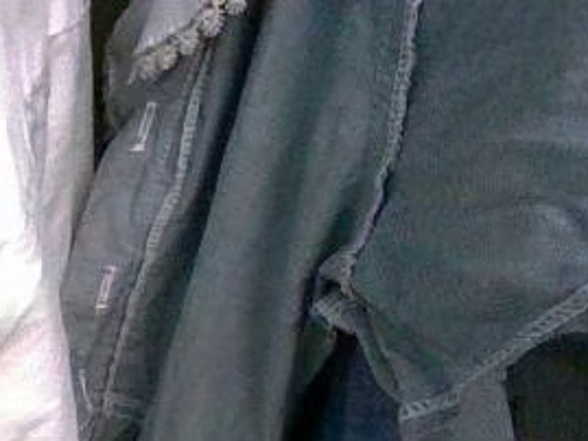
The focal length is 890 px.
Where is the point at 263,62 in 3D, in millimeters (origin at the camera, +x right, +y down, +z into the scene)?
(-9, -42, 242)

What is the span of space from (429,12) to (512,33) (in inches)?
1.00

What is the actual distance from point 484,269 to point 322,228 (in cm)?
5.8

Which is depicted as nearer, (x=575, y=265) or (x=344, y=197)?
(x=575, y=265)

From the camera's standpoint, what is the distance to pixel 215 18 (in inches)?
9.89

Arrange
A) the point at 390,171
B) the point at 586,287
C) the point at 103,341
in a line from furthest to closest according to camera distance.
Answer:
the point at 103,341
the point at 390,171
the point at 586,287

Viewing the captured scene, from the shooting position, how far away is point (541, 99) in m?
0.182

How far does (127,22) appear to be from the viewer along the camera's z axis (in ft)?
0.885

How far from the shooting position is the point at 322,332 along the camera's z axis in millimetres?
249

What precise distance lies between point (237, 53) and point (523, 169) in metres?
0.100

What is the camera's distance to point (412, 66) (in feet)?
0.696

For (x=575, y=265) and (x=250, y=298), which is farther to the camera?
(x=250, y=298)

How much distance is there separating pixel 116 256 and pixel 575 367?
205 mm

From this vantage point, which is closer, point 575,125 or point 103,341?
point 575,125

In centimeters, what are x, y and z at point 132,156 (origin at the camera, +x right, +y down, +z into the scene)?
(-5.1, -2.0, 28.0)

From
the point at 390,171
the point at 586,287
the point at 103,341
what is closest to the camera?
the point at 586,287

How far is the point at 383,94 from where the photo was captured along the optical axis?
0.218 metres

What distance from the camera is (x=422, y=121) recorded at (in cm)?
21.0

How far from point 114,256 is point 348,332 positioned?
0.085 meters

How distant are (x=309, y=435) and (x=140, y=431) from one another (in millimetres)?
58

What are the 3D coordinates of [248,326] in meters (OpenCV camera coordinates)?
(-0.014, 0.031, 0.257)

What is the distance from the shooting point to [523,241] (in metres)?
0.179

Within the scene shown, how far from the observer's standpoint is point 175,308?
281mm
